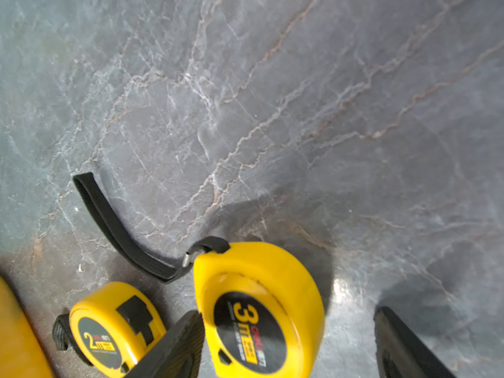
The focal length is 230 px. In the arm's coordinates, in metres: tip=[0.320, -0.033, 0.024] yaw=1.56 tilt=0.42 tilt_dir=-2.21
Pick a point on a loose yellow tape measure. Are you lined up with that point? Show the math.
Loose yellow tape measure: pixel (258, 319)
Going straight down, the gripper lands at: (288, 328)
Error right in the image ~ -0.009 m
Error up in the image ~ 0.008 m
Image right, in the arm's axes = (cos(yaw), sin(yaw)) = (cos(1.56), sin(1.56)) = (0.011, 1.000)
Image up, in the arm's axes = (-sin(yaw), cos(yaw)) = (-1.000, 0.011)
Move = error right * image right + error up * image up = -0.009 * (0.011, 1.000) + 0.008 * (-1.000, 0.011) = (-0.008, -0.009) m
Goal = tip + move = (0.320, -0.033) + (-0.008, -0.009) = (0.312, -0.042) m
Distance to move = sqrt((-0.008)**2 + (-0.009)**2) = 0.012 m
Lined up (within 0.02 m)? 0.012 < 0.02, so yes
